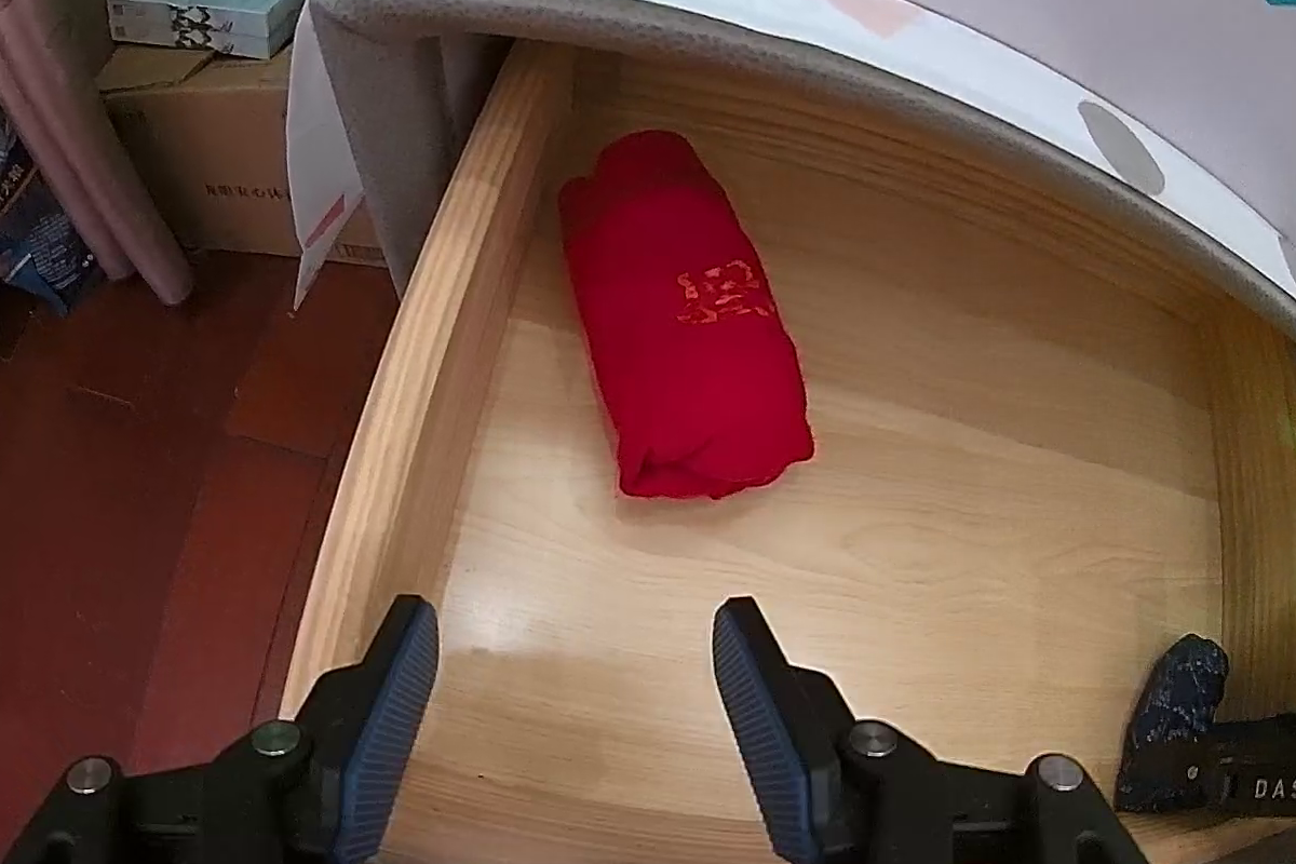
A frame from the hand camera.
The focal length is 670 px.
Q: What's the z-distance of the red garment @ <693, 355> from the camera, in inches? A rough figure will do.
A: About 8 inches
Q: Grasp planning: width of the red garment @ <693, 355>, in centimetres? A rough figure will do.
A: About 6 centimetres
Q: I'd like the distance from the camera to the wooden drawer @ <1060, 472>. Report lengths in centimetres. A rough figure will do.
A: About 24 centimetres
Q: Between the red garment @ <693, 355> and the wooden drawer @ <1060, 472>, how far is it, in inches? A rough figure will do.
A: About 8 inches
